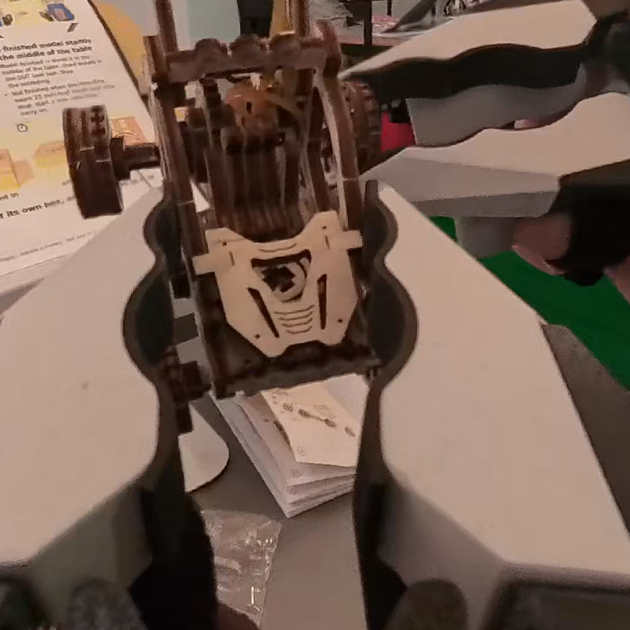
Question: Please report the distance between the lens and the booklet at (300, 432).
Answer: 43.8 cm

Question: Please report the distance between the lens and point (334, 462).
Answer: 43.2 cm

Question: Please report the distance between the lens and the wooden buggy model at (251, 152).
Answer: 14.1 cm

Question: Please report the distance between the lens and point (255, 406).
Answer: 48.4 cm

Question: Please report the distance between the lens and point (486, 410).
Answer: 8.2 cm

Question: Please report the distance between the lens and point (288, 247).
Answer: 13.5 cm

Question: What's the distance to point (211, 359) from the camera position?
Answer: 13.9 cm

